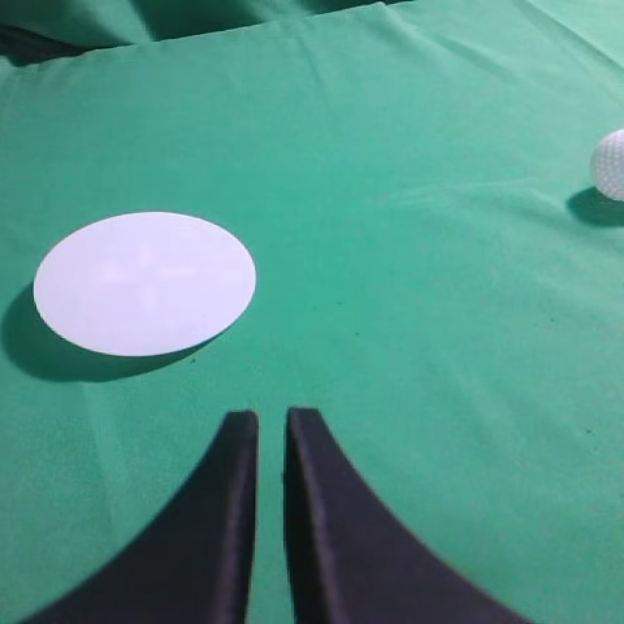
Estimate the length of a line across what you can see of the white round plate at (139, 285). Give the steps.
Real span ≈ 11.8 cm
Opposite edges: (34, 284), (255, 284)
Span in pixels = 255 - 34 = 221 px
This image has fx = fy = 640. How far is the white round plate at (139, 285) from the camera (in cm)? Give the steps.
Depth = focal length × real span / span in pixels = 640 × 11.8 / 221 = 34.2 cm
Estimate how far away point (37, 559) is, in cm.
24.0
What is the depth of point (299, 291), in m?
0.340
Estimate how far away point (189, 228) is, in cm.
38.2
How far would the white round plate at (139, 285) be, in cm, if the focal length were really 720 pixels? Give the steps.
Depth = focal length × real span / span in pixels = 720 × 11.8 / 221 = 38.4 cm
